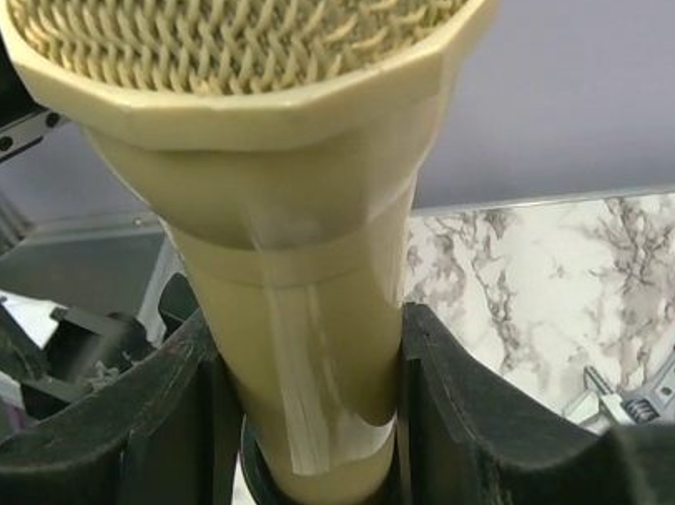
[request] Need to know how much deeper pixel (504, 148) is than pixel (193, 264).
A) 102.5 centimeters
B) 54.6 centimeters
C) 29.0 centimeters
[reply] B
[request] How far is pixel (34, 369) from me, looking through this camera?
A) 37.3 centimeters
B) 17.3 centimeters
[reply] B
[request] How much further away from here is pixel (177, 484) than pixel (203, 50)?
A) 2.6 centimeters
B) 4.6 centimeters
[reply] A
